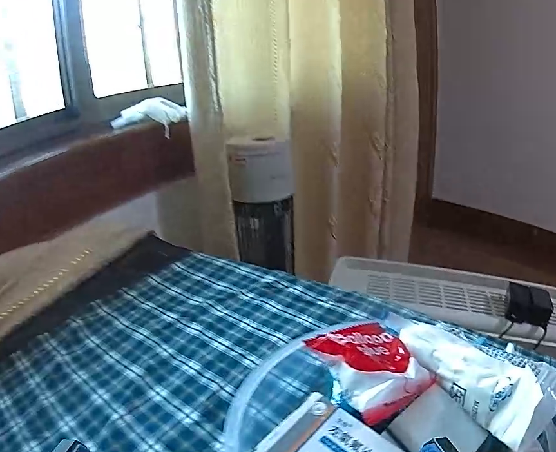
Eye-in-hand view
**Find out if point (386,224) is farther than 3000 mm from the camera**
Nope.

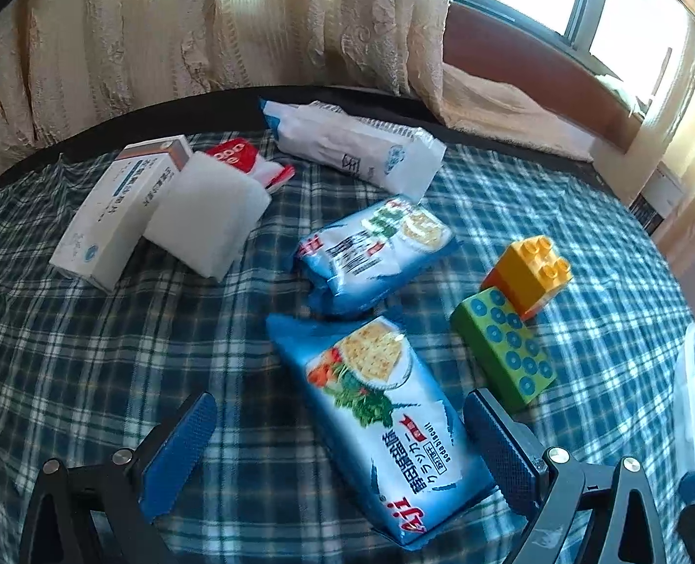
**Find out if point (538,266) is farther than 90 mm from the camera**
Yep.

